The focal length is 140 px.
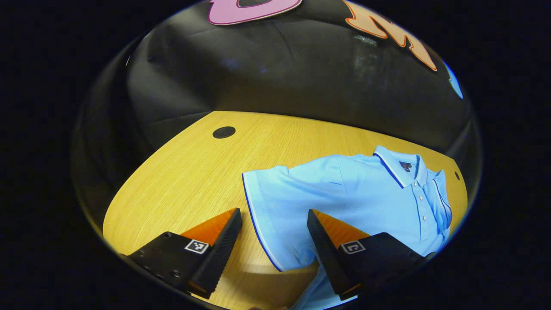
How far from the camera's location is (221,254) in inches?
2.84

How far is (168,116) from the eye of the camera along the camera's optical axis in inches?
14.90

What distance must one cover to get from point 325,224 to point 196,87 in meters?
0.46

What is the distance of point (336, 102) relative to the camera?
28.6cm

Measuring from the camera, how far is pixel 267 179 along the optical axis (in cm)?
17.9

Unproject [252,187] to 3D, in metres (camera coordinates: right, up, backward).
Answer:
(-0.029, -0.044, -0.165)

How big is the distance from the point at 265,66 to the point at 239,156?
0.24 m

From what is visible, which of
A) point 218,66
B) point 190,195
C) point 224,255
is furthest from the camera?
point 218,66

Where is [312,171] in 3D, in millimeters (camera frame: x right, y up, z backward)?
(53, -25, -193)

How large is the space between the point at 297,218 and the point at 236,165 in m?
0.13

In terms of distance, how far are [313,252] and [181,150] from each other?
28.2cm

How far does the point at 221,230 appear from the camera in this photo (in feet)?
0.32

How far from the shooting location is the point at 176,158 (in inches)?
8.13

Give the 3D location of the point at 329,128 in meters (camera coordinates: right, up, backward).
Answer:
(0.129, 0.076, -0.311)

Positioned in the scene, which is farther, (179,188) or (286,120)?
(286,120)

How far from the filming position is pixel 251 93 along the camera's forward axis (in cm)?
31.3

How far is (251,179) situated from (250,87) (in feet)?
0.86

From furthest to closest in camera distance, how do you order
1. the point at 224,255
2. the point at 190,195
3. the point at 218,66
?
the point at 218,66, the point at 190,195, the point at 224,255

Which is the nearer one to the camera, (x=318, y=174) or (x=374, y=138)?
(x=318, y=174)

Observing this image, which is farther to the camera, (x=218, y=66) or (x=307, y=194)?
(x=218, y=66)

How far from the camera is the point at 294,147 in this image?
251 mm

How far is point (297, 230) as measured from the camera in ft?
0.42

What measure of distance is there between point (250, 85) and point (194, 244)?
355 millimetres
